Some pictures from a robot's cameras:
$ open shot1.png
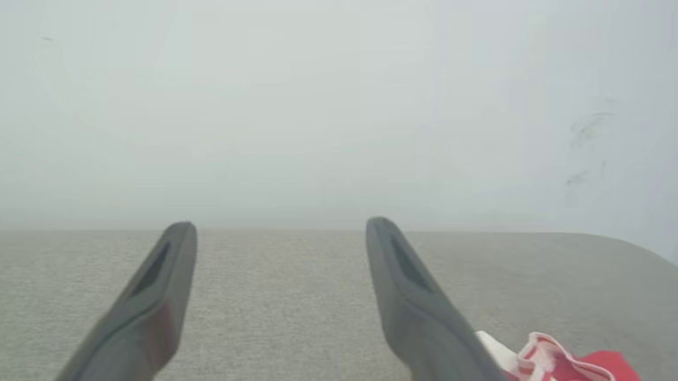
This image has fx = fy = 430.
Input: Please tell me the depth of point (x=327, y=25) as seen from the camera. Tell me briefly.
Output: From the lens, point (x=327, y=25) is about 22.4 in away.
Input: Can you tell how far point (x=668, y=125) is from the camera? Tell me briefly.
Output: The camera is separated from point (x=668, y=125) by 33.5 in.
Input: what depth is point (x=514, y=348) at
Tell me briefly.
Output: Along the camera's viewing axis, point (x=514, y=348) is 13.8 in out.
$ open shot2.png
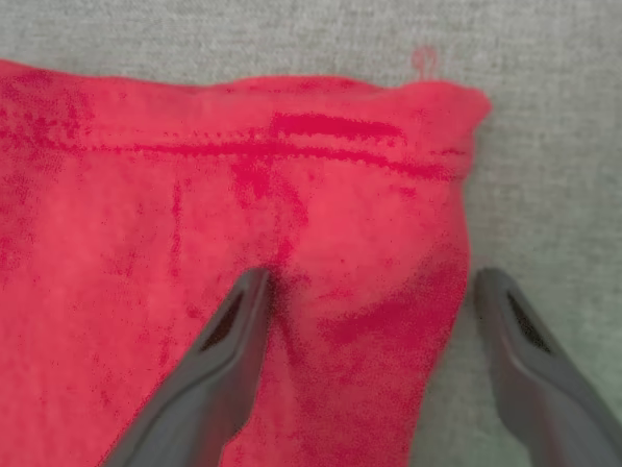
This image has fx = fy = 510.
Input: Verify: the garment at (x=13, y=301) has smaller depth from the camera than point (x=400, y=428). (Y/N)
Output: N
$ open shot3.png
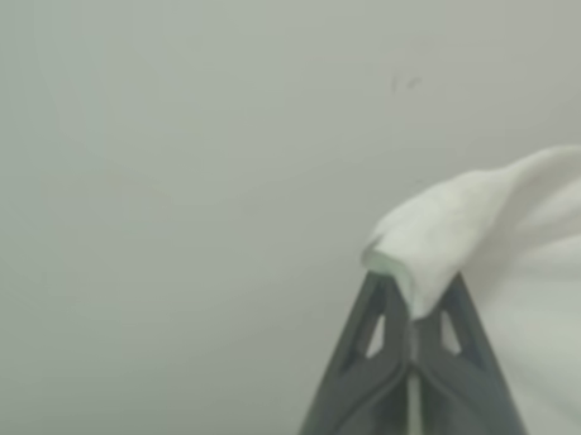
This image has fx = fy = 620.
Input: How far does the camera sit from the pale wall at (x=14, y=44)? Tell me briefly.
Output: In camera coordinates, the pale wall at (x=14, y=44) has a depth of 18.4 in.
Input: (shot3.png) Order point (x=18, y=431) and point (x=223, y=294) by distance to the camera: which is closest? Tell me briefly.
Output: In the comparison between point (x=18, y=431) and point (x=223, y=294), the closer to the camera is point (x=223, y=294).
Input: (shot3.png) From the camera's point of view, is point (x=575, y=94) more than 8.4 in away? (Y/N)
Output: Y
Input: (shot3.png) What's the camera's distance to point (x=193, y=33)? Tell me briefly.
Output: Point (x=193, y=33) is at a depth of 17.5 in.
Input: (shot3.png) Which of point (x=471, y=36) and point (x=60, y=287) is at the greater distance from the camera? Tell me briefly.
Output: Of the two, point (x=471, y=36) and point (x=60, y=287), the farther is point (x=60, y=287).
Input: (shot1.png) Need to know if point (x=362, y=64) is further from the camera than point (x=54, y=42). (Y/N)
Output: Y
